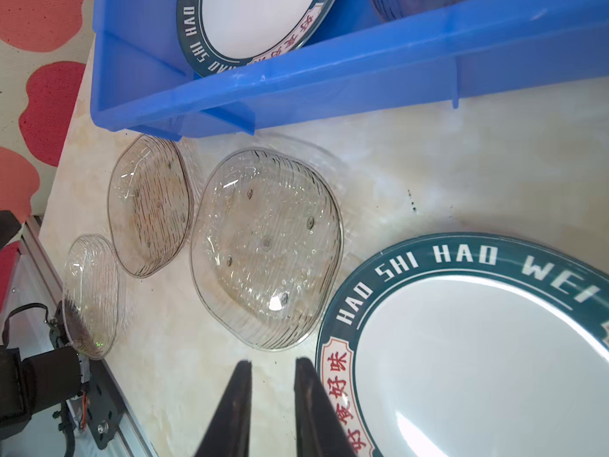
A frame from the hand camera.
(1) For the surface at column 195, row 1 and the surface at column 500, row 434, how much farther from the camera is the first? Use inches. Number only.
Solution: 3.2
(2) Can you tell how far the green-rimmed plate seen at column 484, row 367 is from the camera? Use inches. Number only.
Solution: 7.3
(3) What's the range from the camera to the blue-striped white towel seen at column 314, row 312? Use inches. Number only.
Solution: No blue-striped white towel visible
